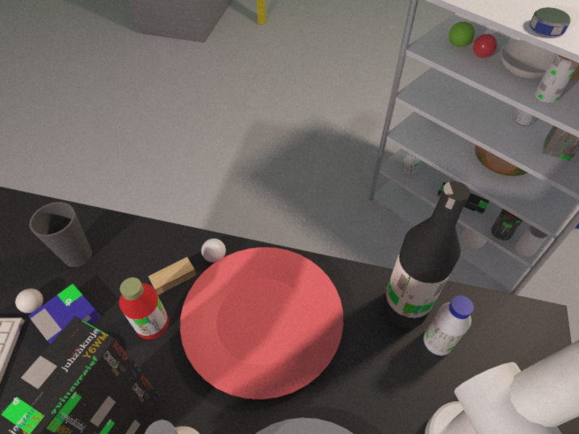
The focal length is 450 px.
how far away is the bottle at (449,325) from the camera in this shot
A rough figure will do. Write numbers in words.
sixty-four centimetres
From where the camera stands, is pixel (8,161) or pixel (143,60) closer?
pixel (8,161)
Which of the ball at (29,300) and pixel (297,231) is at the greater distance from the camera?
pixel (297,231)
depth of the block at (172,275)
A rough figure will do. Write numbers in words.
seventy-seven centimetres
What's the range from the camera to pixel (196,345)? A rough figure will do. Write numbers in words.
seventy centimetres
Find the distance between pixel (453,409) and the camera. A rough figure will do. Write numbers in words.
sixty-three centimetres
